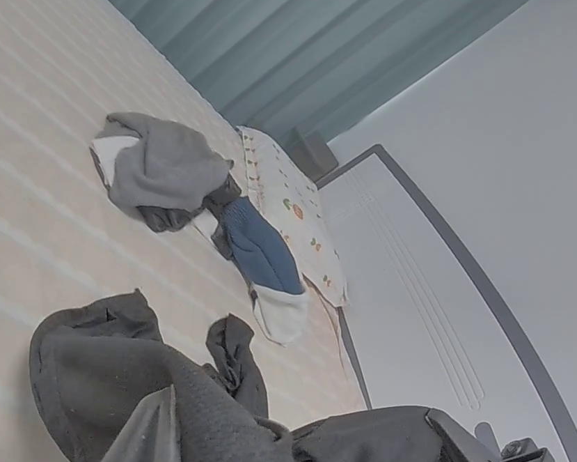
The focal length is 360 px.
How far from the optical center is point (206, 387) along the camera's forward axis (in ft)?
0.307

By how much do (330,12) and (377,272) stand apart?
3.723ft

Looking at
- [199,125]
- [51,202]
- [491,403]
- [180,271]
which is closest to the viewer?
[51,202]

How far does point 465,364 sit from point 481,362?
0.130 feet

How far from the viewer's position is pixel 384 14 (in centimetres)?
154.5

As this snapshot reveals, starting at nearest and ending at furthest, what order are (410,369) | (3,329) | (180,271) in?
(3,329) < (180,271) < (410,369)

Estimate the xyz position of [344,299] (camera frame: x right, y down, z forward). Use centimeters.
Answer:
(17.9, 21.5, 116.3)

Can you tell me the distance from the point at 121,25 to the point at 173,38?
1.531 ft

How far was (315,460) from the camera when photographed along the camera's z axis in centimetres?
23.7

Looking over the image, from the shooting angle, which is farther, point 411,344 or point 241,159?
point 241,159

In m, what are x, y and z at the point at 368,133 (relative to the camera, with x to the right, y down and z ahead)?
(0.400, -0.464, 1.761)

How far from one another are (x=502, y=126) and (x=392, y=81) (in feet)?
2.136

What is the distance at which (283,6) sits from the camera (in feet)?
4.695

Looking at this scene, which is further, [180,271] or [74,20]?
[74,20]

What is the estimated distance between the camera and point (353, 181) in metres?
1.552

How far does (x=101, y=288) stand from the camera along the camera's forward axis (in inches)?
14.51

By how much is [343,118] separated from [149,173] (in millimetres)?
1531

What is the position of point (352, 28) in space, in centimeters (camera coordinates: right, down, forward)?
(33.5, -91.1, 156.2)

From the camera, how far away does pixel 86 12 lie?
0.769 metres

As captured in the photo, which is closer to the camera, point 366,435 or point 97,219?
point 366,435

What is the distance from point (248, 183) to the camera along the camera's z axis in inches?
43.68

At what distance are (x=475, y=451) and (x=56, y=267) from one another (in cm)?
40.6

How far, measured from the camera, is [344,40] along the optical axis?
1.589m
